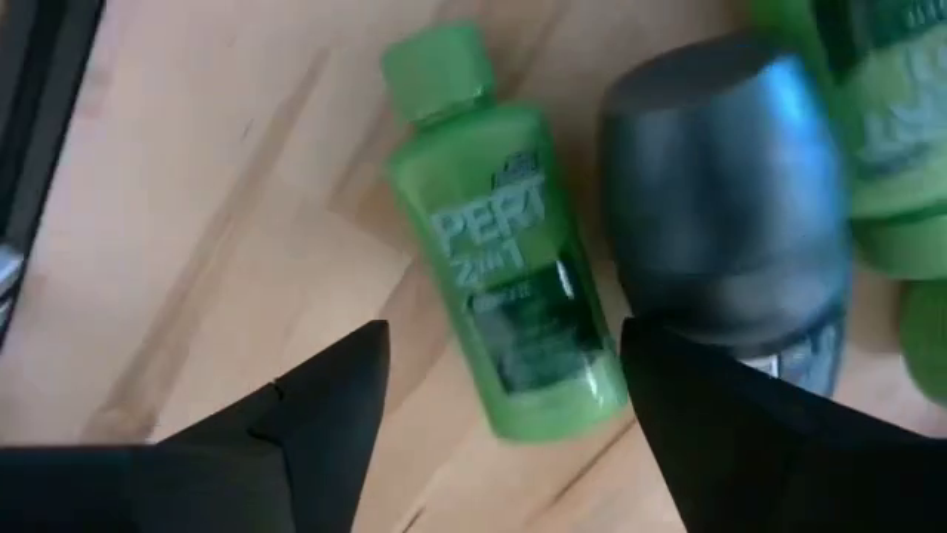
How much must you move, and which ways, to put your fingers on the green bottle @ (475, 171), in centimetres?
The move that takes the tool tip to the green bottle @ (475, 171), in its own frame, is 1.0 cm to the left, 4.0 cm up and 0.2 cm forward.
